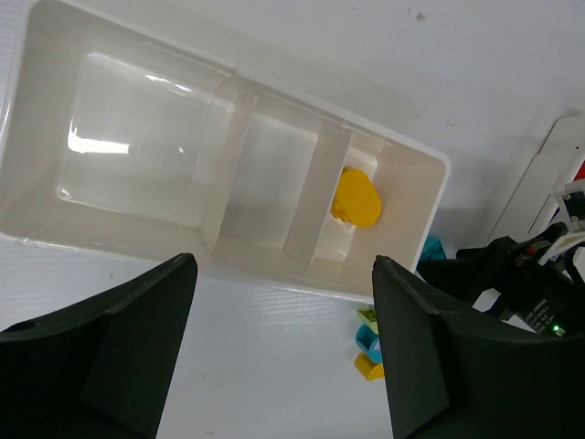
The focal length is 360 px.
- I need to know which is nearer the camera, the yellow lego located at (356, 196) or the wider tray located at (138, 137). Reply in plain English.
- Weighing the yellow lego located at (356, 196) against the wider tray located at (138, 137) for camera distance, the nearer is the wider tray.
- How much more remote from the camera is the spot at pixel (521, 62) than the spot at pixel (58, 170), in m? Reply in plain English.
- The spot at pixel (521, 62) is more remote from the camera than the spot at pixel (58, 170) by 0.146 m.
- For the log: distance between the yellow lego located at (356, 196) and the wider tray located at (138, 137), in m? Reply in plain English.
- The distance from the yellow lego located at (356, 196) to the wider tray located at (138, 137) is 0.202 m.
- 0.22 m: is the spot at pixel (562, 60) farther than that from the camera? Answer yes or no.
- Yes.
